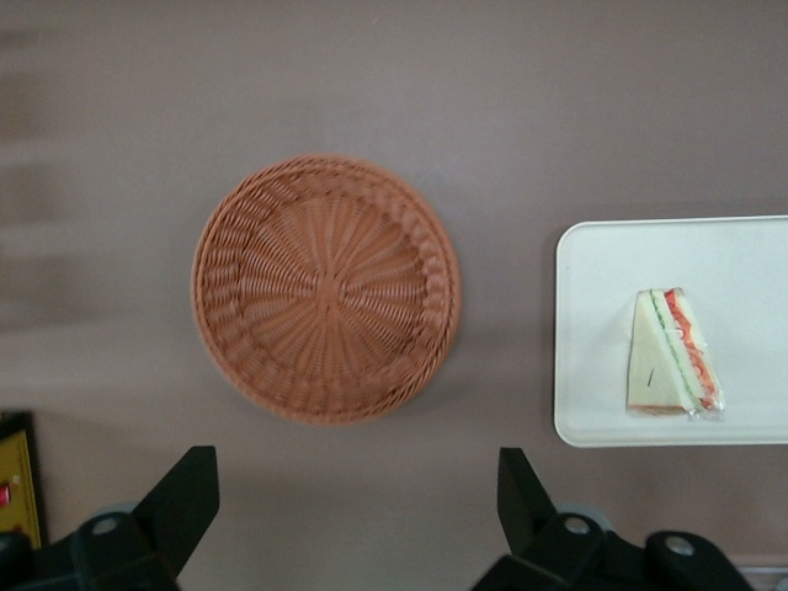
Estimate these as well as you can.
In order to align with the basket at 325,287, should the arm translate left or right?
left

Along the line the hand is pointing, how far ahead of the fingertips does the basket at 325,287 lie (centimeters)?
39.3 centimeters

